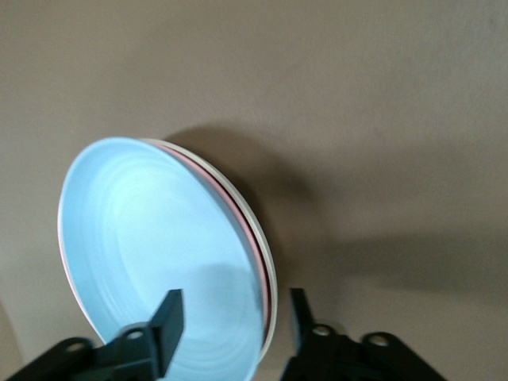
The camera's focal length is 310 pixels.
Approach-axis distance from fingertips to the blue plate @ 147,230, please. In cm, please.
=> 7.6 centimeters.
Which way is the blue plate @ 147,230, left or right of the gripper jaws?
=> Left.
